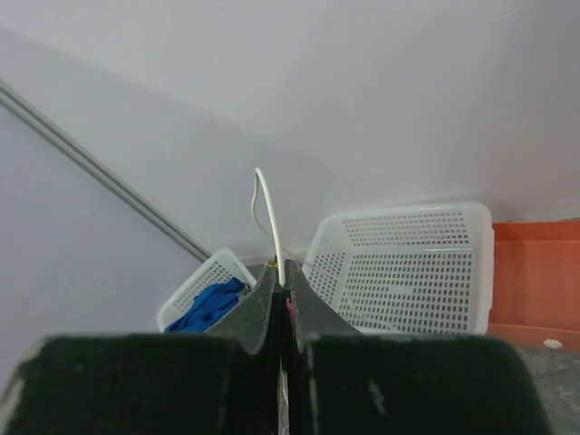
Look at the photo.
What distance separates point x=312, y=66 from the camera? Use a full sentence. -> Point x=312, y=66 sits 540 mm from the camera.
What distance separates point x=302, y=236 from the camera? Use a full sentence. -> Point x=302, y=236 sits 902 mm from the camera.
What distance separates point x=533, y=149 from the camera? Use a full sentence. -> Point x=533, y=149 sits 564 mm from the camera.
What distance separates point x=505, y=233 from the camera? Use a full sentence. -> Point x=505, y=233 sits 639 mm from the camera.
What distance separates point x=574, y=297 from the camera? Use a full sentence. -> Point x=574, y=297 sits 547 mm from the camera.
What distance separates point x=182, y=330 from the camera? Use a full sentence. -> Point x=182, y=330 sits 757 mm from the camera.
